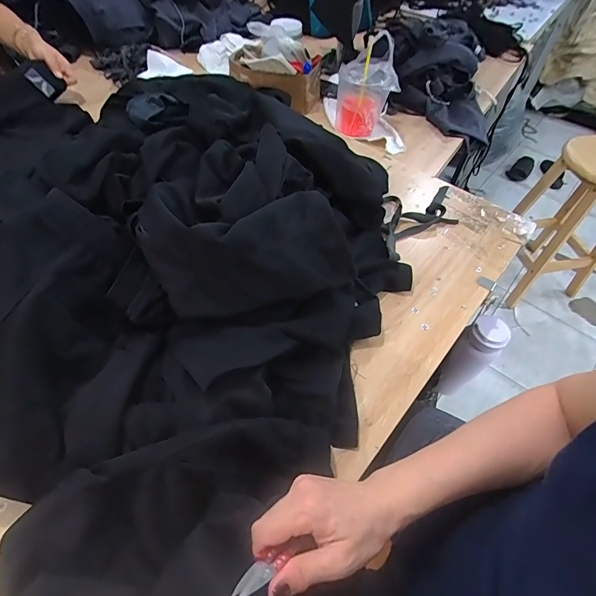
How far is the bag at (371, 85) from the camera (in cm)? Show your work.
Edges: (371, 42), (364, 138)
Physical size ≈ 23.8 cm
Size in pixels = sqrt((371 - 364)^2 + (138 - 42)^2) = 96 px
Focal length ≈ 380 px
Distance from the camera = focal length * physical size / size in pixels = 380 * 23.8 / 96 = 94.2 cm
